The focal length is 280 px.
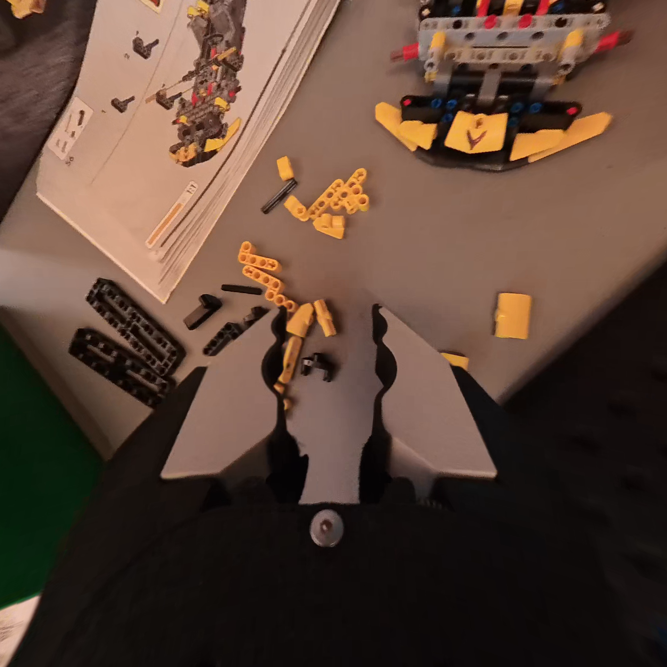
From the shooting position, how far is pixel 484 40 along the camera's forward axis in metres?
0.149

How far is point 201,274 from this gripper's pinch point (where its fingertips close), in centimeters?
12.1

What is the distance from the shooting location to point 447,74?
14.8cm

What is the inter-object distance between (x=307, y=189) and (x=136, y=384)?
194mm

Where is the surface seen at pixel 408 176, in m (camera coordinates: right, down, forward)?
(0.048, -0.099, 0.177)

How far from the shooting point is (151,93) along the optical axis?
0.756ft

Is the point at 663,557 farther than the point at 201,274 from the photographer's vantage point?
No

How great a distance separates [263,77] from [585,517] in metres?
0.316

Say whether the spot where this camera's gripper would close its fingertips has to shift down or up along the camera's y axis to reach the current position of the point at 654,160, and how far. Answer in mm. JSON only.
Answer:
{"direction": "up", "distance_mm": 75}

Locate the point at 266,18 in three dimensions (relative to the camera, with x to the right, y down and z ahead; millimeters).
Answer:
(-46, -219, 194)

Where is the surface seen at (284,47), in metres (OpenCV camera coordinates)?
(-0.033, -0.194, 0.190)

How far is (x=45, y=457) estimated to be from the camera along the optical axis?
0.636 feet

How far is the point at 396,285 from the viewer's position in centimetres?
17.5

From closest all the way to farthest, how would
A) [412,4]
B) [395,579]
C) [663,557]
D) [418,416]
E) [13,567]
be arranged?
[395,579]
[418,416]
[663,557]
[13,567]
[412,4]

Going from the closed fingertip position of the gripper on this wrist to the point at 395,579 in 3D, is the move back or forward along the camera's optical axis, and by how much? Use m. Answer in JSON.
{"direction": "back", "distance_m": 0.109}

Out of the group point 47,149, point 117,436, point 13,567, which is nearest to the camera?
point 13,567

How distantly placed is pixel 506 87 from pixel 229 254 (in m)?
0.190

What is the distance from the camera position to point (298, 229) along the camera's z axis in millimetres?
195

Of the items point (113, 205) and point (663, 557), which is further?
point (113, 205)

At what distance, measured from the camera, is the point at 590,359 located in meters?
0.134

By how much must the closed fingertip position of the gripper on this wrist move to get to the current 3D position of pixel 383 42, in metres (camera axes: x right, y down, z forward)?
(0.034, -0.180, 0.035)

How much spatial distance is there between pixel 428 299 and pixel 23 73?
14.79 inches

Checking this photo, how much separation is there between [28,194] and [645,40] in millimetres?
474

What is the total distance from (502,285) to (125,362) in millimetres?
269

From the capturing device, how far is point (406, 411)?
0.253ft

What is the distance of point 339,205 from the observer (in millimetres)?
184
